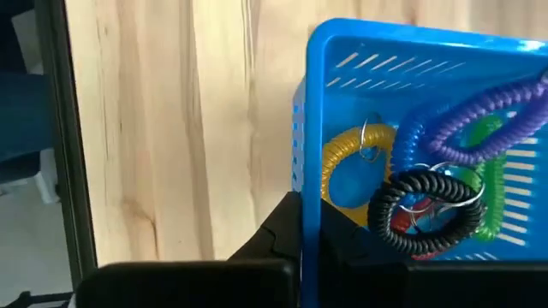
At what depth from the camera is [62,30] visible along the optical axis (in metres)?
0.209

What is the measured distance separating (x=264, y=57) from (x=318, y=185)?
16.5 cm

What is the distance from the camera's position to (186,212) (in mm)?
223

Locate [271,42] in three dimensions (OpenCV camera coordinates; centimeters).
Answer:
(-0.7, -8.9, 21.9)

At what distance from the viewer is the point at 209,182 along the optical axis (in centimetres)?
22.3

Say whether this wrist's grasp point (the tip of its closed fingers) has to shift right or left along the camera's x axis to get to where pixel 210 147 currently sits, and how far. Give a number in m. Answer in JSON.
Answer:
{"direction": "left", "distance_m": 0.066}

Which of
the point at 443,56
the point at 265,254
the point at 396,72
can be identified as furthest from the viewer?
the point at 396,72

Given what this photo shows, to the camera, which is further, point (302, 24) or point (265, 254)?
point (302, 24)

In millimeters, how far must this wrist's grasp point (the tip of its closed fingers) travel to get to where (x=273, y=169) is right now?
117

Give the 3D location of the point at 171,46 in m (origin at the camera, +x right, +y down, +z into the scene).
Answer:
(-0.084, -0.085, 0.214)

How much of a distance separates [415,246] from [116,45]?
0.245m

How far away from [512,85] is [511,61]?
26 millimetres

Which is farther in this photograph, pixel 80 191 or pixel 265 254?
pixel 80 191

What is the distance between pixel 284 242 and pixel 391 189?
88 millimetres

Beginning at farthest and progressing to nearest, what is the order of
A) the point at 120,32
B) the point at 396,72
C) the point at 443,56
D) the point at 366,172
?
the point at 120,32
the point at 366,172
the point at 396,72
the point at 443,56

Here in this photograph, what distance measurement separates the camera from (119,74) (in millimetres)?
213

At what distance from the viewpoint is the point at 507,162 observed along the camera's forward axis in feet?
0.563

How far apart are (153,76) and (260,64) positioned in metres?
0.084

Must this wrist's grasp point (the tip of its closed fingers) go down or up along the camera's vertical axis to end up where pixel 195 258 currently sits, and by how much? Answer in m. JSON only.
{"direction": "down", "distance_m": 0.065}

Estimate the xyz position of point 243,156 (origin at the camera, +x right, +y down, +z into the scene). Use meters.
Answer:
(-0.030, 0.001, 0.223)

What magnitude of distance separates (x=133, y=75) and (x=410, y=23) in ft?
0.735

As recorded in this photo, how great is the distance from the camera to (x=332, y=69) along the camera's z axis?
12.0cm

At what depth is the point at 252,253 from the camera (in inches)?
2.39

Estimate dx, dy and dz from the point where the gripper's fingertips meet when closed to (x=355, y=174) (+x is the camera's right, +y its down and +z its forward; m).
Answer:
(0.036, -0.007, 0.064)

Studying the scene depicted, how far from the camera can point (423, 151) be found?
0.460 feet

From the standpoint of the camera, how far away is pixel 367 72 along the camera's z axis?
0.124 meters

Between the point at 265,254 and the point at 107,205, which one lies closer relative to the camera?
the point at 265,254
